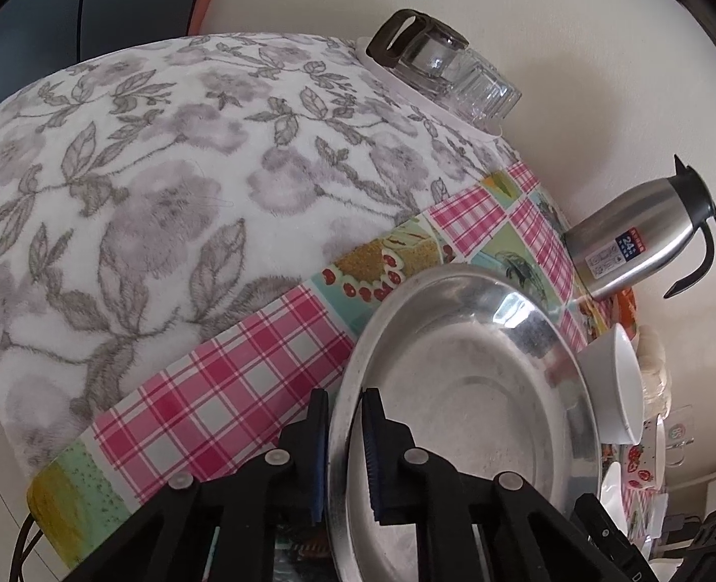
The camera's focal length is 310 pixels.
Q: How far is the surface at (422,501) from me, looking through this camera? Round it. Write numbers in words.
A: six centimetres
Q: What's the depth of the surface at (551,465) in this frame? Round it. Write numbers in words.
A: eighteen centimetres
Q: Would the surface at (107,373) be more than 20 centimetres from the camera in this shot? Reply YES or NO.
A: NO
